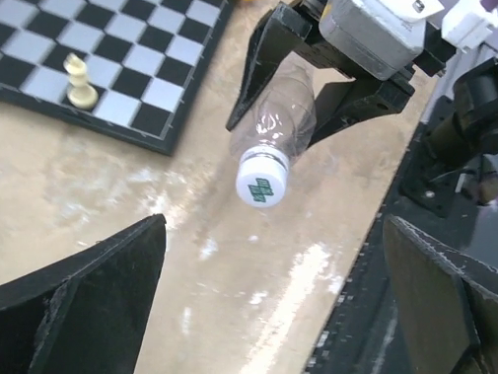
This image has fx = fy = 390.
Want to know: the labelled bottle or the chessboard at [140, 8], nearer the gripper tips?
Should be the labelled bottle.
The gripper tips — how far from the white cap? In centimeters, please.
Close to 7.1cm.
